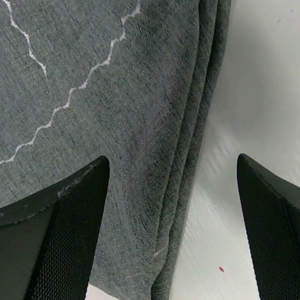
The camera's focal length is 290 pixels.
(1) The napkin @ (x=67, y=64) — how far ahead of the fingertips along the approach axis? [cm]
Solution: Approximately 6.2 centimeters.
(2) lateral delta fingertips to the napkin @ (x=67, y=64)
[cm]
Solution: Left 6.4 centimeters.
